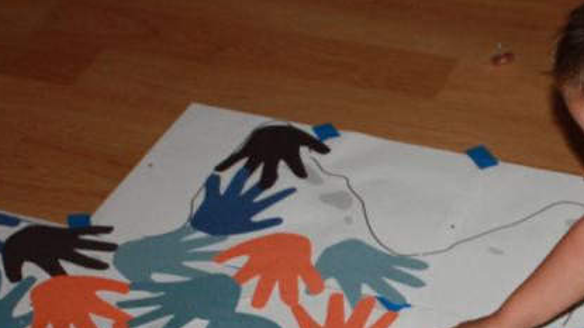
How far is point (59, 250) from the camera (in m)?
1.472
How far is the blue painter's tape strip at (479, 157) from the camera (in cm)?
154.7
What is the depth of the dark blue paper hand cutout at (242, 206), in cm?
150.4
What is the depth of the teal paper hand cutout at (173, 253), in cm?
145.4
